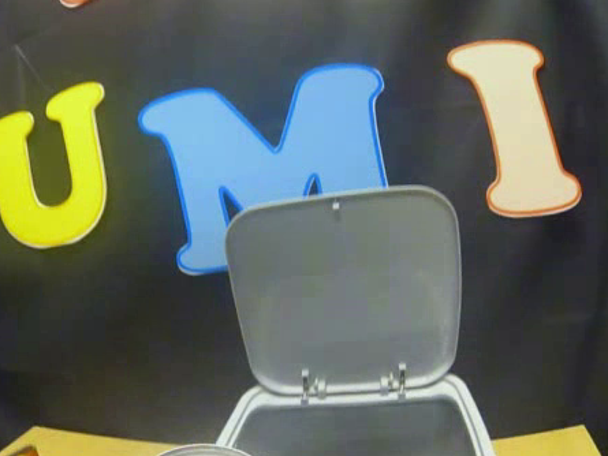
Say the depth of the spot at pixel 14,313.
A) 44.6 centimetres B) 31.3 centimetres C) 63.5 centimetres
C
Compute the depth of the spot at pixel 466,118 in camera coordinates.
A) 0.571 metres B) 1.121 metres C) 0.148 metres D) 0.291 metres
A
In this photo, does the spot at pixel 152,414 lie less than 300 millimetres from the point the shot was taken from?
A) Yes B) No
B
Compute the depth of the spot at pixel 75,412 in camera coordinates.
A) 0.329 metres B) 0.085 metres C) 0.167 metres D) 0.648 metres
D
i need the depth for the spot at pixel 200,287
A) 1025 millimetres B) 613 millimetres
B
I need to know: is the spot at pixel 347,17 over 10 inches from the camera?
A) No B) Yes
B
